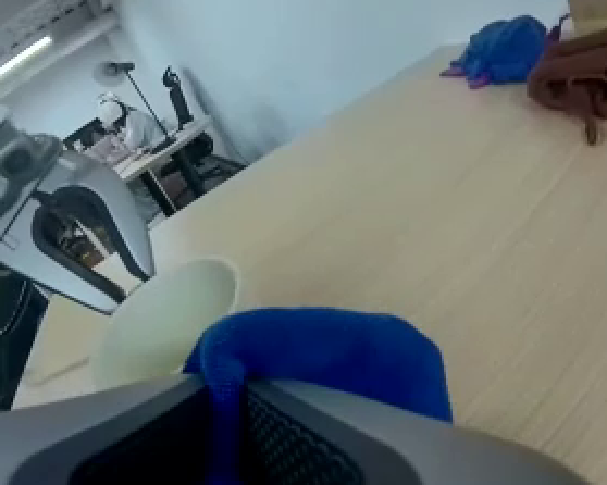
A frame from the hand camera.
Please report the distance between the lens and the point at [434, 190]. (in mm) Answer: 302mm
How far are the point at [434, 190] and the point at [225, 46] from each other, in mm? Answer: 1946mm
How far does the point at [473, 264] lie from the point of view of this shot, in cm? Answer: 21.7cm
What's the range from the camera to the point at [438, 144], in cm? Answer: 36.7cm
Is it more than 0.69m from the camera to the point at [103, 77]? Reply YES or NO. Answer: YES
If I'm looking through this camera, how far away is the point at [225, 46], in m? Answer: 1.764m
